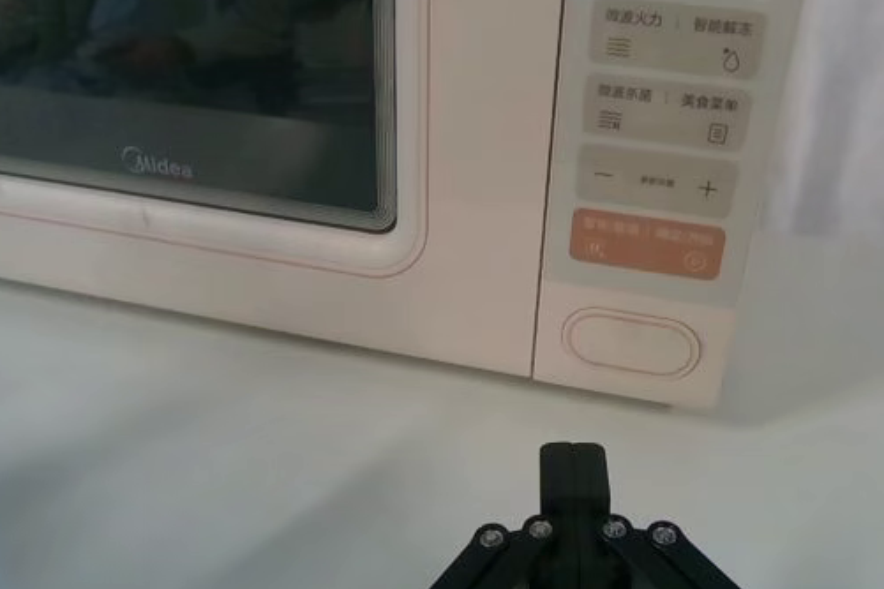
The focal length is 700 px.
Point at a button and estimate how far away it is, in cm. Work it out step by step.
Pixel: (606, 339)
Edge pixels: (564, 332), (699, 353)
Size in pixels = √((699 - 564)² + (353 - 332)²) = 137 px
Actual size ≈ 5.6 cm
Depth = focal length × actual size / size in pixels = 700 × 5.6 / 137 = 28.6 cm
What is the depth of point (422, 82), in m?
0.266
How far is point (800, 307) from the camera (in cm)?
41.7
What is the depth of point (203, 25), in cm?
28.0
